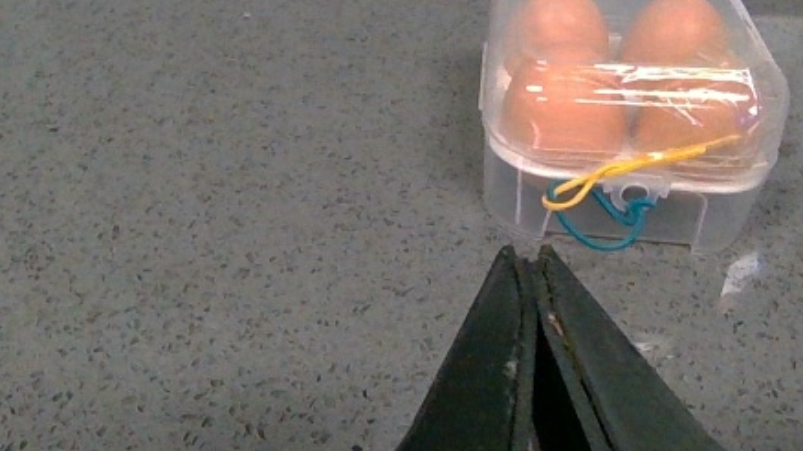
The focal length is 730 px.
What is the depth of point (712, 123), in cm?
22.8
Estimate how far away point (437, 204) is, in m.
0.268
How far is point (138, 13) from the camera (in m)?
0.380
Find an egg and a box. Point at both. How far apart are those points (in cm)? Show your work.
Egg: at (563, 116), depth ≈ 23.2 cm
Box: at (637, 76), depth ≈ 23.3 cm
Offset in the image plane ≈ 2.7 cm
Depth offset = 23.3 − 23.2 = 0.1 cm
Total distance = √(offset in the image plane² + depth offset²) = √(2.7² + 0.1²) = 2.7 cm
